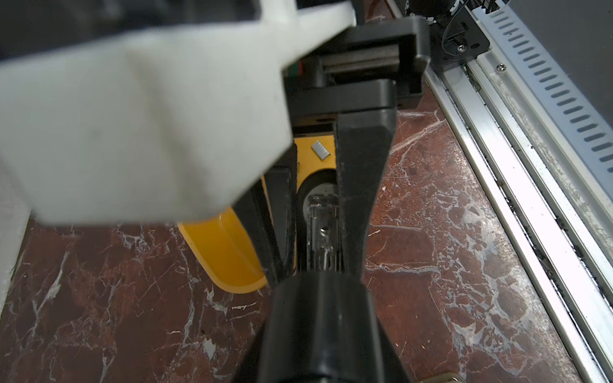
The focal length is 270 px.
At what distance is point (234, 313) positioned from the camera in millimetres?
331

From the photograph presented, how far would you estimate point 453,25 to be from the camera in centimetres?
32.7

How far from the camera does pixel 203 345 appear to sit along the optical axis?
333mm

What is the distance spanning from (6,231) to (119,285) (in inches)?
12.25

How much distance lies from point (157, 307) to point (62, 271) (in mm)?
203

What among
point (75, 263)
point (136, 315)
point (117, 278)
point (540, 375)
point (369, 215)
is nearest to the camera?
point (369, 215)

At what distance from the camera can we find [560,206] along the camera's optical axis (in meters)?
0.247

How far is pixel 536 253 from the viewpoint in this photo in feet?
0.817

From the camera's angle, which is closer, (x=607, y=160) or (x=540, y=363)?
(x=540, y=363)

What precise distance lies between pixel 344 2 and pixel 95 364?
1.575 ft

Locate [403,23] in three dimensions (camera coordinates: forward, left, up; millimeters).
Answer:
(83, -32, 51)

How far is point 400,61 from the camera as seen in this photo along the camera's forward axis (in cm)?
9.4

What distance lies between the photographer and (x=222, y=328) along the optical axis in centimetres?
33.1

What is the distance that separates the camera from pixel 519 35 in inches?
12.20

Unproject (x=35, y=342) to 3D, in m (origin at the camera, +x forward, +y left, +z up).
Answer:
(0.424, 0.378, -0.195)

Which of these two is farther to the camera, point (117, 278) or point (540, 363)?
point (117, 278)

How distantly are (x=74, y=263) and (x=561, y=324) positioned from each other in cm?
61.2

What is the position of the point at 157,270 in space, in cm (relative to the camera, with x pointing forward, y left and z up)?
(39.1, 19.9, -9.7)

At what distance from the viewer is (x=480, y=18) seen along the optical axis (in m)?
0.336

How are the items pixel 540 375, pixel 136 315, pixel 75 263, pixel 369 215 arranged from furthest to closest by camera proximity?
pixel 75 263 → pixel 136 315 → pixel 540 375 → pixel 369 215

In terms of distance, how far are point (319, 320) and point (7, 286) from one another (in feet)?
2.194

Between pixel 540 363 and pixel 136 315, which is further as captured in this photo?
pixel 136 315

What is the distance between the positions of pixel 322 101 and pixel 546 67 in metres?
0.350
